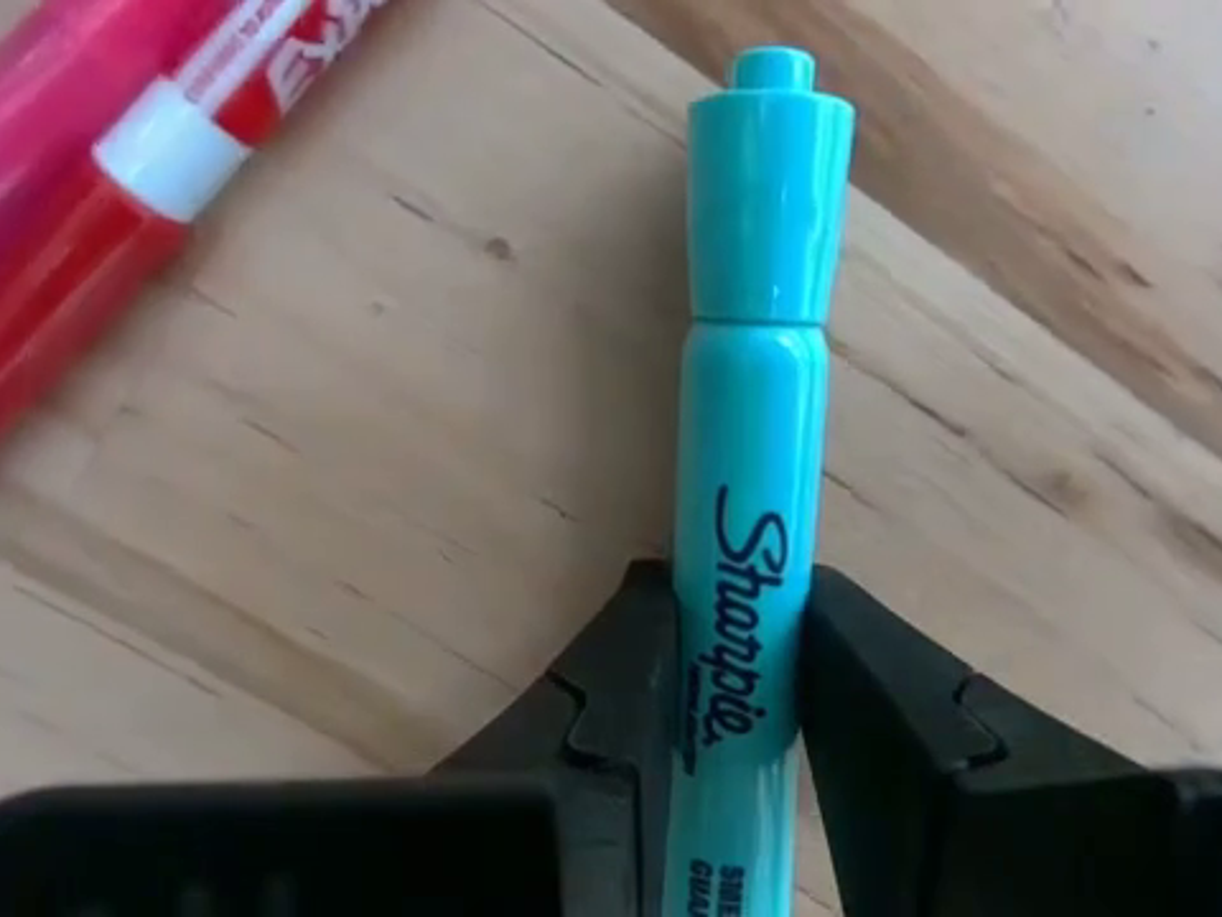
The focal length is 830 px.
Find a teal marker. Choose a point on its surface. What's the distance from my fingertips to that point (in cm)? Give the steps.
Where the fingertips would meet: at (739, 598), depth ≈ 10.9 cm
Teal marker: at (767, 143), depth ≈ 7.6 cm
Forward = object depth - fingertip depth = 7.6 - 10.9 = -3.3 cm
Right of the fingertips ≈ -0.1 cm
Down from the fingertips ≈ -4.8 cm
Total distance = √(forward² + right² + down²) = √((-3.3)² + (-0.1)² + (-4.8)²) = 5.8 cm
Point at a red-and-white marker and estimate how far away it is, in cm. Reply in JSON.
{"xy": [207, 113], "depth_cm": 7.6}
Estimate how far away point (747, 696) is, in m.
0.087
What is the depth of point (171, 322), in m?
0.083
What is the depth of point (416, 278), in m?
0.085
